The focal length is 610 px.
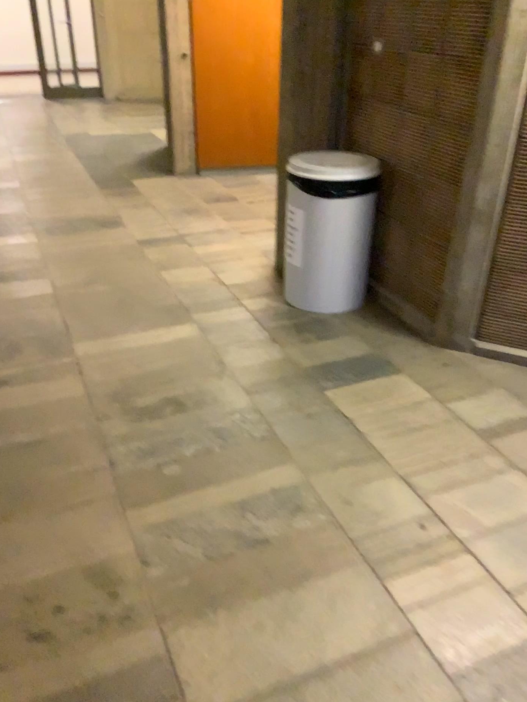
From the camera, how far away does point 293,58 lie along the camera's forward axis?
312 centimetres

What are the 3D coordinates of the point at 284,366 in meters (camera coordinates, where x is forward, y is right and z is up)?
(2.72, 0.09, -0.07)

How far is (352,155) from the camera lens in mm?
3167

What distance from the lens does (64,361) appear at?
275cm

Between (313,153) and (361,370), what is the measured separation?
4.27 feet

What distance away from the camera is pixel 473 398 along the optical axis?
2.51 meters

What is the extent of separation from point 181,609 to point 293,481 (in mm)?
599

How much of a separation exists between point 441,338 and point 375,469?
38.8 inches

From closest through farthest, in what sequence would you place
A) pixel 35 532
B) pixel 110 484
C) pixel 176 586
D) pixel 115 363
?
1. pixel 176 586
2. pixel 35 532
3. pixel 110 484
4. pixel 115 363

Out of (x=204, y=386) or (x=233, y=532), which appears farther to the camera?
(x=204, y=386)

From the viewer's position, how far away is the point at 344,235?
292 centimetres

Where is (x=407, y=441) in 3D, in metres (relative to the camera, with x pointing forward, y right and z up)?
(2.26, 0.53, -0.33)

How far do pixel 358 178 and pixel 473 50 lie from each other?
0.70 metres

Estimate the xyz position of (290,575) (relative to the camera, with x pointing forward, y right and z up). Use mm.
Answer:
(1723, 75, -631)

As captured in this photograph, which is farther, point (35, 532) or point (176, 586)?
point (35, 532)

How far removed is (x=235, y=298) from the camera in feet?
11.0

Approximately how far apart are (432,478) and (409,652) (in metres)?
0.68

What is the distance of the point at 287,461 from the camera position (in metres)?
2.16

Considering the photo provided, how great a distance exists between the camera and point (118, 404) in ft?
8.08

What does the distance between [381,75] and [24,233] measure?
8.76 ft

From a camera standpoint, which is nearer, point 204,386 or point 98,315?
point 204,386

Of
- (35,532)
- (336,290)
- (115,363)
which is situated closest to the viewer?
(35,532)

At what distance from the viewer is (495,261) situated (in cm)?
257
